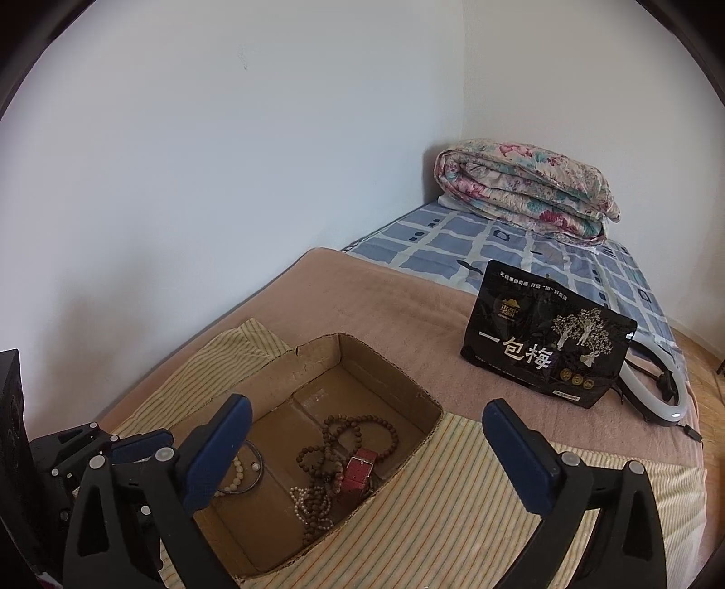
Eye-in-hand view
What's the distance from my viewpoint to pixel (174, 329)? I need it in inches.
15.4

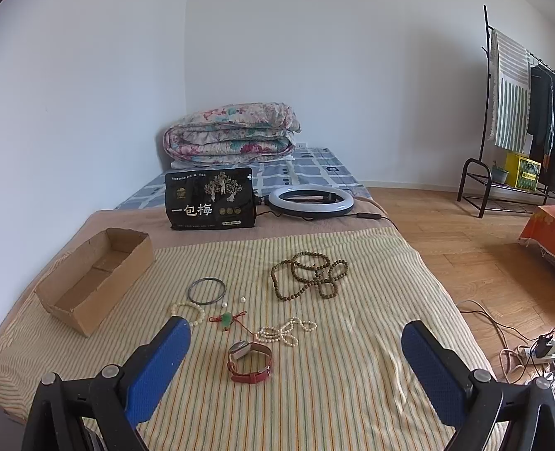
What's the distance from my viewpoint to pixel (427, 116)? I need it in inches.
63.6

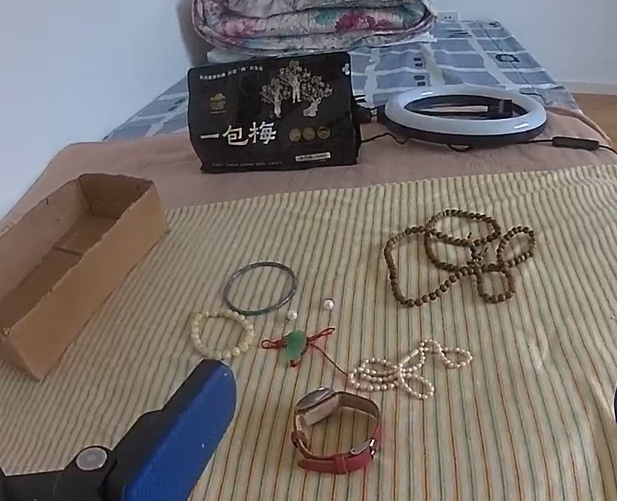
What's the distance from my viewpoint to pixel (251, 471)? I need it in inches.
11.0

